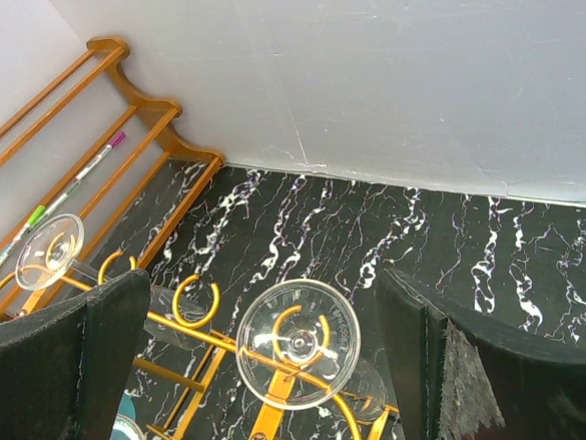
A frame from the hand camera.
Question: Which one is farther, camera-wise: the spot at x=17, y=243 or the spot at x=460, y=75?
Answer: spot at x=17, y=243

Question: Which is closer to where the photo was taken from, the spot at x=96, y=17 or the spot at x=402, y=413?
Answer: spot at x=402, y=413

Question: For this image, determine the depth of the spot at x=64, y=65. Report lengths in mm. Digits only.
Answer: 733

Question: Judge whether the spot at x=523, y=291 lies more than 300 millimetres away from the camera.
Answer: Yes

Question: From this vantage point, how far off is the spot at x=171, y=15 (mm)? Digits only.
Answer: 627

